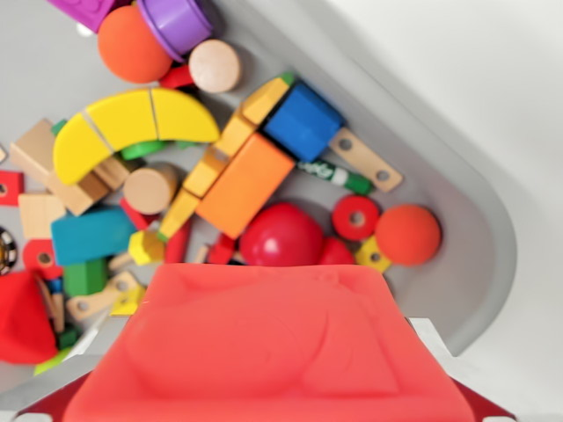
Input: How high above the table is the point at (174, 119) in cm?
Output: 6.8 centimeters
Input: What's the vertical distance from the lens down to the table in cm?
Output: 44.9 centimeters
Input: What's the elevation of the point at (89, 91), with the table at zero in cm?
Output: 0.0 centimeters
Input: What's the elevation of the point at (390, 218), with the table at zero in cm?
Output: 4.4 centimeters
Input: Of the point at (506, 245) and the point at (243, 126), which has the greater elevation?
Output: The point at (506, 245)
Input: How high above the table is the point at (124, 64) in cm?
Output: 6.6 centimeters
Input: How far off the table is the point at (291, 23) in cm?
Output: 12.5 centimeters
